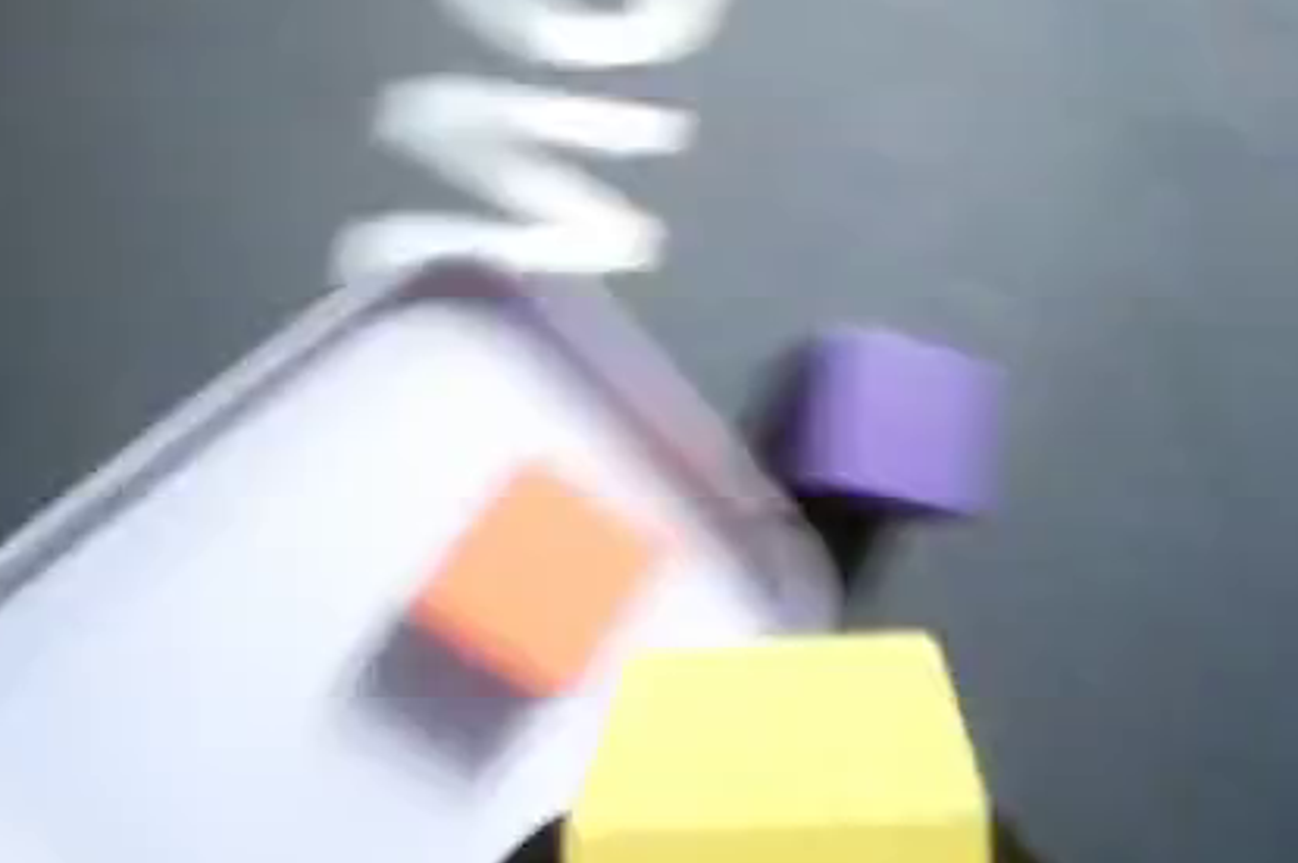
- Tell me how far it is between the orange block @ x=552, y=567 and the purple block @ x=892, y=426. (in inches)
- Roughly 2.1 in.
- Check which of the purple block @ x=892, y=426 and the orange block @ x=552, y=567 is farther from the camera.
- The purple block.
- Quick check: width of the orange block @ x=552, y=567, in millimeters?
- Roughly 21 mm.
